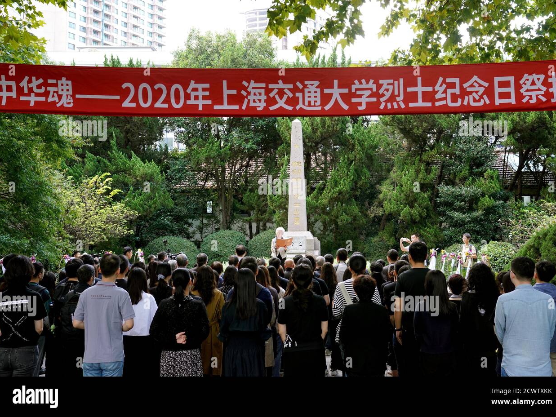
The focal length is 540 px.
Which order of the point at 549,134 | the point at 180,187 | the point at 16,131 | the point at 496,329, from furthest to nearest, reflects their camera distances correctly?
the point at 180,187 > the point at 549,134 > the point at 16,131 > the point at 496,329

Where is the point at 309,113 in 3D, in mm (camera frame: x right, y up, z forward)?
(305, 912, 5181)

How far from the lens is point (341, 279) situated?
23.5 feet

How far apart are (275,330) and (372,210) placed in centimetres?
2161

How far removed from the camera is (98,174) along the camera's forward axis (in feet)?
81.5

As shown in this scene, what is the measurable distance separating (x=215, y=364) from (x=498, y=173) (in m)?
22.6

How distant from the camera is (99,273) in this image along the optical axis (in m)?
7.86

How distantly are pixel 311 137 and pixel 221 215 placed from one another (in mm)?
6597

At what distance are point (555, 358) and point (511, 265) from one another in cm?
99

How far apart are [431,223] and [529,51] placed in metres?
18.2

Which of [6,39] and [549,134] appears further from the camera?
[549,134]

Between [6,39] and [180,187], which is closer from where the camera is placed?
[6,39]

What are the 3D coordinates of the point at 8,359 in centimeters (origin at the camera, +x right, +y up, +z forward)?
(-235, -132, 474)

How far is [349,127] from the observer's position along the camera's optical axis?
88.5 ft

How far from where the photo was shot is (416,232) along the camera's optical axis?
2511cm

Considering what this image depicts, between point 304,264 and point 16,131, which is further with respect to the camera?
point 16,131

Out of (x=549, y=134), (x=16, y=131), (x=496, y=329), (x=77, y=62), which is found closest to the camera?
(x=496, y=329)

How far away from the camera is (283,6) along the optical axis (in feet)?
22.1

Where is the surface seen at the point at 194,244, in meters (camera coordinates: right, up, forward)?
(-4.31, -1.84, 28.03)

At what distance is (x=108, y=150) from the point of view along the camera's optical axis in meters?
27.4

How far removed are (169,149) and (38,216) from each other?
19.9 m

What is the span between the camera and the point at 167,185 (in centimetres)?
2886

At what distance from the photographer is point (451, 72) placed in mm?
5104
